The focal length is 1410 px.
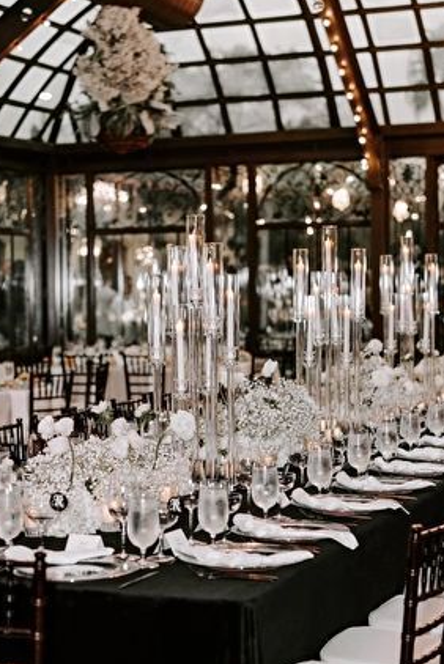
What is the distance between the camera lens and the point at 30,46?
16.0 m

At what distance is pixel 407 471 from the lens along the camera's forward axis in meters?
6.70

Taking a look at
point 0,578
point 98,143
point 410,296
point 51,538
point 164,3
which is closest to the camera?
point 0,578

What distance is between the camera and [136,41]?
12097mm

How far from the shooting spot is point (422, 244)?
53.1 feet

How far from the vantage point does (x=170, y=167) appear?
1733 centimetres

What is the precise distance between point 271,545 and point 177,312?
4.37ft

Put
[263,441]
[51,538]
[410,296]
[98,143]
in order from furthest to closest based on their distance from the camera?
[98,143] > [410,296] > [263,441] > [51,538]

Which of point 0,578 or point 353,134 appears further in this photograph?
point 353,134

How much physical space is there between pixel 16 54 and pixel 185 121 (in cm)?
229

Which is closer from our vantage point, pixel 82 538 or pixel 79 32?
pixel 82 538

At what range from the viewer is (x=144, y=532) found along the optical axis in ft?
14.1

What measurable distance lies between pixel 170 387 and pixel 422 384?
3.31 metres

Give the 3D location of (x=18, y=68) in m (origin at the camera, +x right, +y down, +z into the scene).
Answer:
(-2.35, -3.04, 16.17)

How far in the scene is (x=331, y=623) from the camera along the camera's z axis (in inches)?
191

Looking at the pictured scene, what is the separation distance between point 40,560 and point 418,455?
12.7 feet

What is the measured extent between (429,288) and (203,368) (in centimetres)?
355

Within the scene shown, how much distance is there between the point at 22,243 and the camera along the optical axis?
56.8 ft

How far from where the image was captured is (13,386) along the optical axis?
12708 millimetres

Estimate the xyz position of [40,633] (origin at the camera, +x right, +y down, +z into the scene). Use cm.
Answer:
(-48, 79, 367)

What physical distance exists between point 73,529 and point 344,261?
1232 cm

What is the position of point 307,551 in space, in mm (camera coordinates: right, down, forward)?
(278, 715, 4601)

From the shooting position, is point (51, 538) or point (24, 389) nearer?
point (51, 538)
